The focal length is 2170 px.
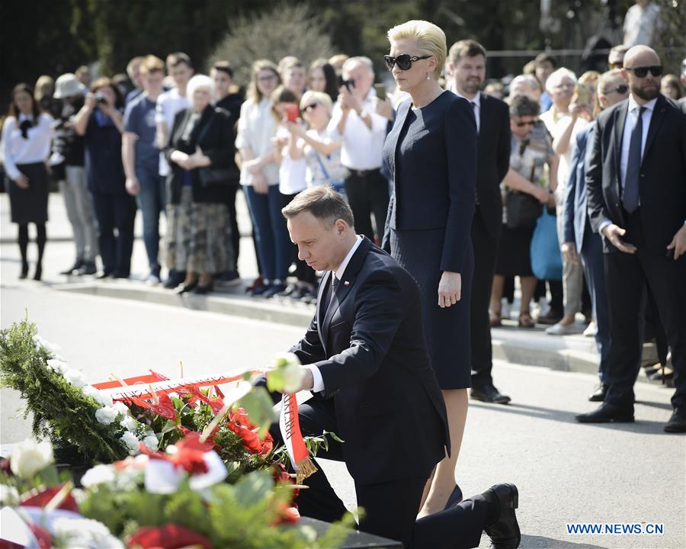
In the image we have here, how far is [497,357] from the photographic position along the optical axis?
17609mm

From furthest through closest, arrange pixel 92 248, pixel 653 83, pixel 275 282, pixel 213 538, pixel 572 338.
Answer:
pixel 92 248 → pixel 275 282 → pixel 572 338 → pixel 653 83 → pixel 213 538

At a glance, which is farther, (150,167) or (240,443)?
(150,167)

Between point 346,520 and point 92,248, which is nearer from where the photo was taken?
point 346,520

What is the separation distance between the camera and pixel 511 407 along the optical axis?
47.4 feet

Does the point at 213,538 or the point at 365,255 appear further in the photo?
the point at 365,255

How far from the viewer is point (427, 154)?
10328 millimetres

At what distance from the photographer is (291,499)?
7.30 meters

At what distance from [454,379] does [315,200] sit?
266cm

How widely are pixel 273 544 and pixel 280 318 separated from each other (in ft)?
53.8

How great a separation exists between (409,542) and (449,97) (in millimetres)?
2955

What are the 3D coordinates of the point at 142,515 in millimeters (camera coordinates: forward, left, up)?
(4332, 399, -480)

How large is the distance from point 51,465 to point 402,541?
10.3 feet

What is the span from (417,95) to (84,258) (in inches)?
660

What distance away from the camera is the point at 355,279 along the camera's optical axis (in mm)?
8062

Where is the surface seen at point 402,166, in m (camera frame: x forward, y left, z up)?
(10.47, -0.28, 0.52)

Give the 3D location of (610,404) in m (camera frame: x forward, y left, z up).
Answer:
(13.50, -1.66, -0.81)

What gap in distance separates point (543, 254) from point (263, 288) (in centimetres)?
451

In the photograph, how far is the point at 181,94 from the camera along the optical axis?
23672mm

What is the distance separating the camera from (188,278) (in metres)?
22.7

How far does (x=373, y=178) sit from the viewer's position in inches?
766

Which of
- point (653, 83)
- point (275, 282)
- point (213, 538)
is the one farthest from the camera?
point (275, 282)

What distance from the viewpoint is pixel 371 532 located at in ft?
25.9
